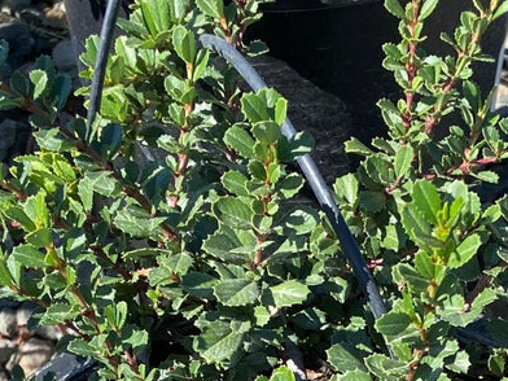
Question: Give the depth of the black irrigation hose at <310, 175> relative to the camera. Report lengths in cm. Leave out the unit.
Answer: 85.5

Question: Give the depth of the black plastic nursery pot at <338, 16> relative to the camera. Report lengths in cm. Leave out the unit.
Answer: 107.2

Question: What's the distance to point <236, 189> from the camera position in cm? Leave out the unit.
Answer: 82.0

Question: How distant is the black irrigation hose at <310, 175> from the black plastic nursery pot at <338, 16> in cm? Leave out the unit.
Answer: 24.5

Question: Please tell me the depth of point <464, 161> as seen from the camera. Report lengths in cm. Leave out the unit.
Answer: 90.0

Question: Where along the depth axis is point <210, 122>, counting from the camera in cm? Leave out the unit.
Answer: 87.4

